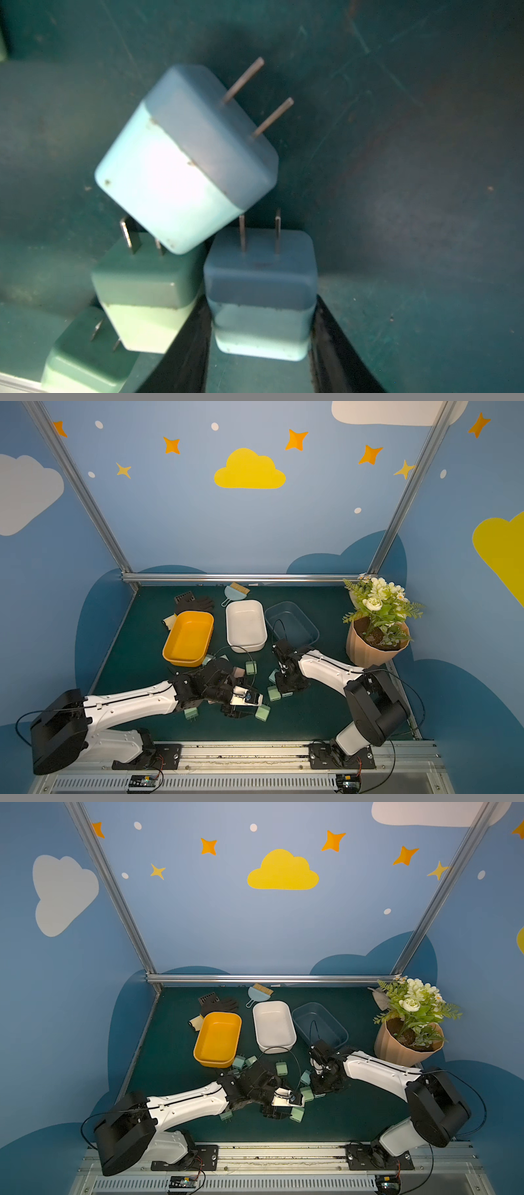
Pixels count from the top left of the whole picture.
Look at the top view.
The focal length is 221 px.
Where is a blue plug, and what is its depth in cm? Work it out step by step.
Pixel: (261, 296)
Opposite edges: (205, 291), (317, 291)
Size in pixels = 317 − 205 = 112 px
Physical size ≈ 4.0 cm
Distance from the camera = focal length × physical size ÷ size in pixels = 221 × 4.0 ÷ 112 = 7.9 cm
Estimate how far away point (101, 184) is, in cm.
6.8
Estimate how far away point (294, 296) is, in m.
0.08
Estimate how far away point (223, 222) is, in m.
0.07
